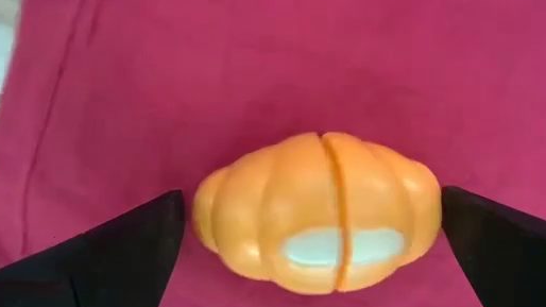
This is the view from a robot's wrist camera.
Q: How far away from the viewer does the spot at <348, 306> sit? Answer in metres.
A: 0.129 meters.
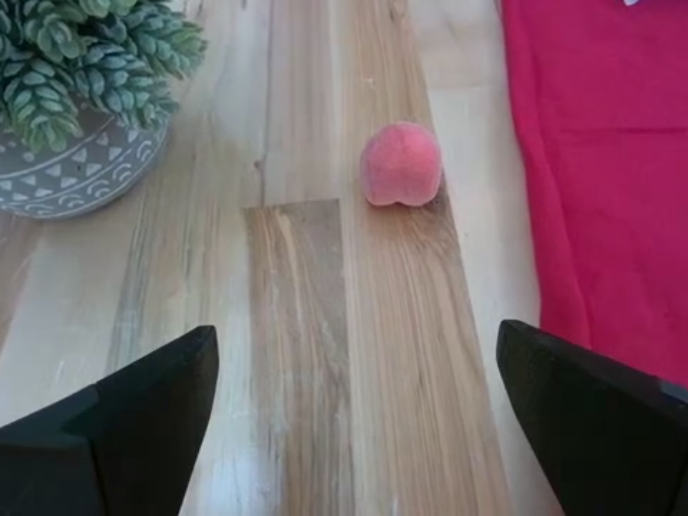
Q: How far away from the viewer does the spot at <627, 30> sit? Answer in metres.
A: 0.230 meters.
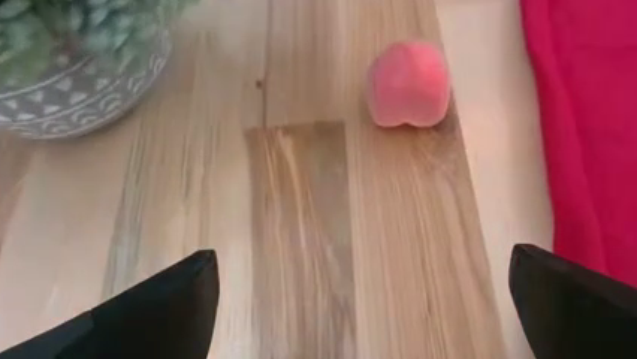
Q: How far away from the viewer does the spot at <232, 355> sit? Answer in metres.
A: 0.150 meters.
